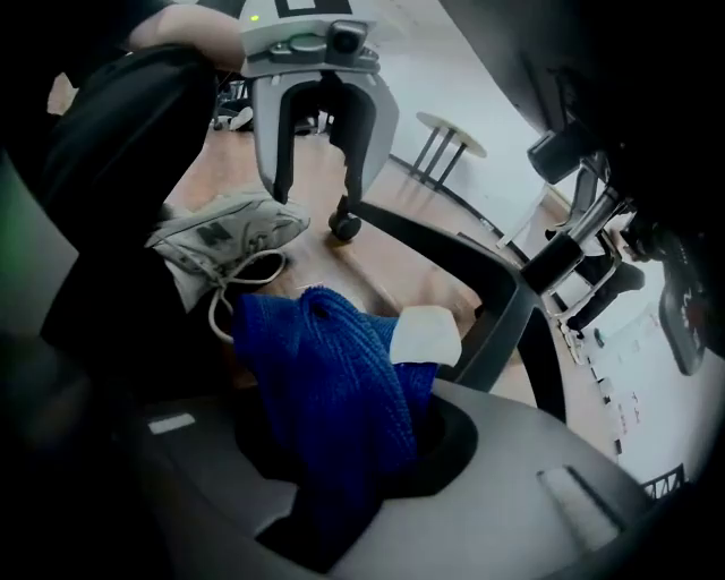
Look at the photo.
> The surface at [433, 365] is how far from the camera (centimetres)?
6.7 cm
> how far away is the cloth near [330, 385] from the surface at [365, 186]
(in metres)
0.123 m
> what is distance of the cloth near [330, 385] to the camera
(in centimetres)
6.0 cm
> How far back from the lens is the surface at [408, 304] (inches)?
12.3 in
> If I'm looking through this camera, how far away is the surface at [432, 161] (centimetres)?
173.3 cm
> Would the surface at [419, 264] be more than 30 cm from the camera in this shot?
yes
